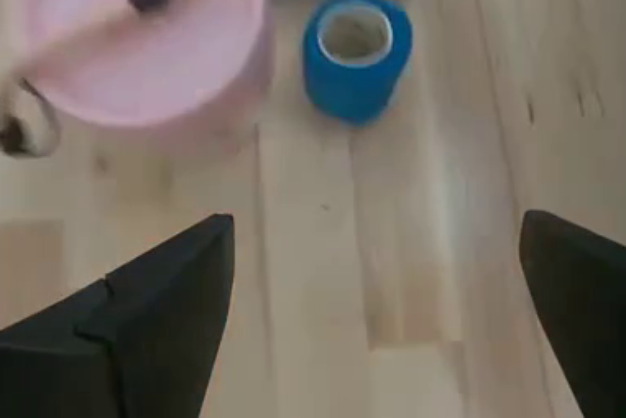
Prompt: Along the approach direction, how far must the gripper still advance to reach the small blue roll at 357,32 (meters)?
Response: Roughly 0.129 m.

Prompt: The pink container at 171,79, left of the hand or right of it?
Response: Left.

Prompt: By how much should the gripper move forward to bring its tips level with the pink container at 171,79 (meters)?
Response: I'd say 0.075 m.

